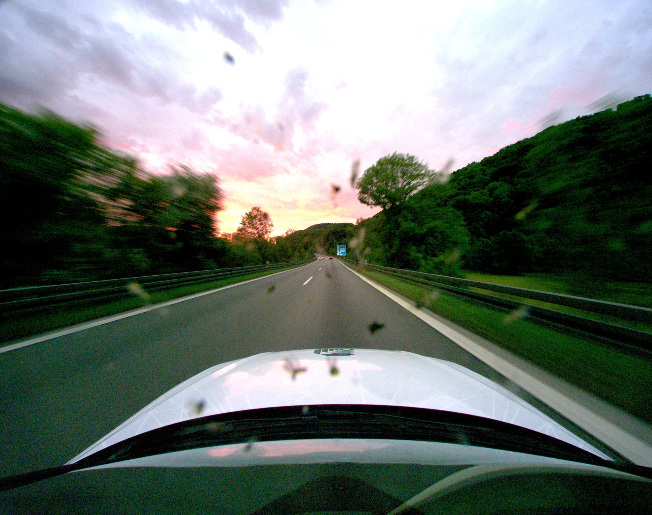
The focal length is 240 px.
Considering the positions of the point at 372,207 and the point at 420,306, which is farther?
the point at 372,207

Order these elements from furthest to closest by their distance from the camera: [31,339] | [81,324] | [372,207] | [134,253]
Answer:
[372,207] → [134,253] → [81,324] → [31,339]

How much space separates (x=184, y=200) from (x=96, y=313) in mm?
11294

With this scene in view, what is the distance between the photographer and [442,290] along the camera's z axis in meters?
7.66

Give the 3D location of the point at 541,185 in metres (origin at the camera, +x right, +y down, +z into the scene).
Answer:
(9.80, -3.21, 11.33)

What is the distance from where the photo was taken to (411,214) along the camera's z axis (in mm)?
31073

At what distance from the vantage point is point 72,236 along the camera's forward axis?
32.7ft

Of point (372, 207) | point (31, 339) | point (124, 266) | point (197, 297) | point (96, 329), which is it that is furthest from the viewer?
point (372, 207)

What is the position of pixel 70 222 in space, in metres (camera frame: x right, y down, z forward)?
(-10.97, -1.41, 10.30)

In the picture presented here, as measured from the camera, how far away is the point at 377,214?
147 feet

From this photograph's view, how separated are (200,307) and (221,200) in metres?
13.3

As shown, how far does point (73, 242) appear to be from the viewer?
9.79 metres

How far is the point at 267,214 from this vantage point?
47.7 metres

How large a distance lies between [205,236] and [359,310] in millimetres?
14763

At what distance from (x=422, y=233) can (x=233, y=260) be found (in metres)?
22.0

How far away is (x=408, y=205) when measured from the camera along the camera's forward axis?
3156 centimetres

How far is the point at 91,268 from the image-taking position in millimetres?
9761

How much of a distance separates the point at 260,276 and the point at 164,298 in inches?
458

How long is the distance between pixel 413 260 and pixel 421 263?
2.75 feet

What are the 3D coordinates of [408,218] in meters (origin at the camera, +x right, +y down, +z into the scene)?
(9.70, -4.66, 30.32)

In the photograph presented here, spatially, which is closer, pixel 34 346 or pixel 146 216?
pixel 34 346

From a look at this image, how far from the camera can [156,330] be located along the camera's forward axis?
5.26m

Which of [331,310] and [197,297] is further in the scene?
[197,297]
